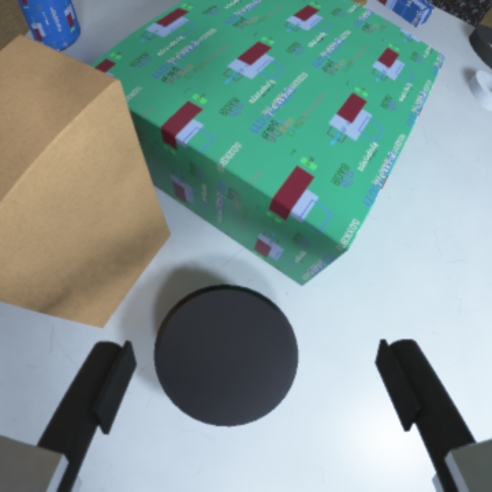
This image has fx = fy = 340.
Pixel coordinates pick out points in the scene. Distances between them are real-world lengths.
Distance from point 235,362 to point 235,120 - 5.2 inches
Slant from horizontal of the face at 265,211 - 90°
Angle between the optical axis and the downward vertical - 18°
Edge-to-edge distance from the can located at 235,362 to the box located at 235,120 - 1.1 inches
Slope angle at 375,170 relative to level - 0°
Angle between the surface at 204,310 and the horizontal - 0°
